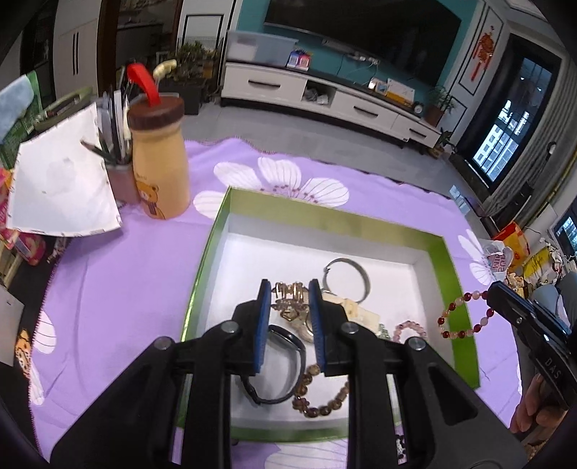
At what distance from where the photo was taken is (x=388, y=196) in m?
0.40

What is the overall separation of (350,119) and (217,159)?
1612 mm

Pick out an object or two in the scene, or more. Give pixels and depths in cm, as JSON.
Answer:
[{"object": "green box", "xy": [454, 299], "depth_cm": 19.9}]

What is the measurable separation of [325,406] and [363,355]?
15.5 centimetres

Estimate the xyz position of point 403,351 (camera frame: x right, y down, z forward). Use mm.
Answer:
(43, 45, 65)

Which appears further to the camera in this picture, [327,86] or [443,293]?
[327,86]

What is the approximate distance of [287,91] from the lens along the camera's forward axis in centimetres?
141.4

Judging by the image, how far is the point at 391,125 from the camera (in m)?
1.65

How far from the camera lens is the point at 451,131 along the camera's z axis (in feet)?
6.23

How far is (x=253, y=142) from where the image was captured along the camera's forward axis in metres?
1.25

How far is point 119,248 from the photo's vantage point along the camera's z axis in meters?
0.20

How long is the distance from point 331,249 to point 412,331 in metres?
0.15

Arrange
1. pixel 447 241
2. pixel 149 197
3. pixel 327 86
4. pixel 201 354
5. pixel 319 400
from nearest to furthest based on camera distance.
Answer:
1. pixel 201 354
2. pixel 319 400
3. pixel 149 197
4. pixel 447 241
5. pixel 327 86

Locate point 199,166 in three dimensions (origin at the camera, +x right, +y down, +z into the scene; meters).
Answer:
(-0.141, -0.099, 0.322)

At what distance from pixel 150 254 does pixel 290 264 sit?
16.2 cm

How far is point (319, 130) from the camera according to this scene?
1.57 m

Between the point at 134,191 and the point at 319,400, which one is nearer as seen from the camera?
the point at 319,400

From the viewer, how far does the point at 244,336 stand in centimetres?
7.7
